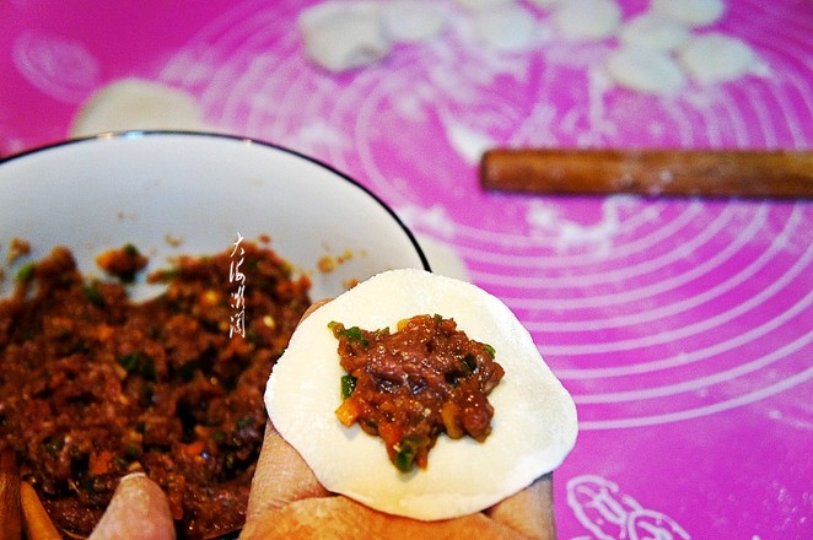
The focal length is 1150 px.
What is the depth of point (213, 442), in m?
0.372
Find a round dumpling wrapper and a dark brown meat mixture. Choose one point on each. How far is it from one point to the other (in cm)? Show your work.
Round dumpling wrapper: pixel (450, 460), depth ≈ 30.0 cm
Dark brown meat mixture: pixel (416, 385), depth ≈ 30.6 cm
Difference across the image ≈ 2.1 cm
Depth difference = 30.6 - 30.0 = 0.6 cm
Distance = sqrt(difference across the image^2 + depth difference^2) = sqrt(2.1^2 + 0.6^2) = 2.2 cm
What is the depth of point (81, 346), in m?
0.406
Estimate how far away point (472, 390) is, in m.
0.304
